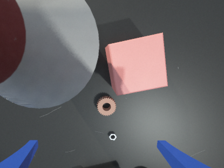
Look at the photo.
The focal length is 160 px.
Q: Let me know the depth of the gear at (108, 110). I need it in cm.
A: 21.6 centimeters
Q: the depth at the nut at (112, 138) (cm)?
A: 23.0 centimeters
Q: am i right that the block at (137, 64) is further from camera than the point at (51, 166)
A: nope
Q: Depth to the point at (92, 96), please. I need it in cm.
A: 21.9 centimeters
